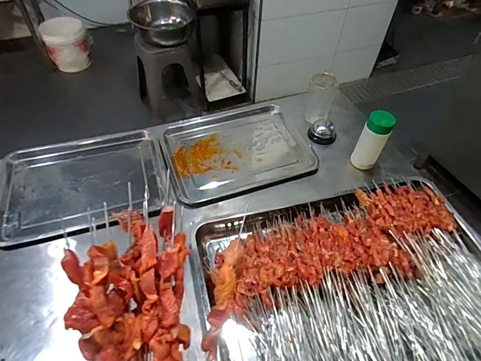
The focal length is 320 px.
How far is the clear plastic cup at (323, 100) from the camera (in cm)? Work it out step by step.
Edge pixels: (319, 72), (312, 124)
Real span ≈ 15.6 cm
Apparent span = √((319 − 312)² + (124 − 72)²) = 52 px
Distance = focal length × real span ÷ apparent span = 320 × 15.6 ÷ 52 = 96.0 cm
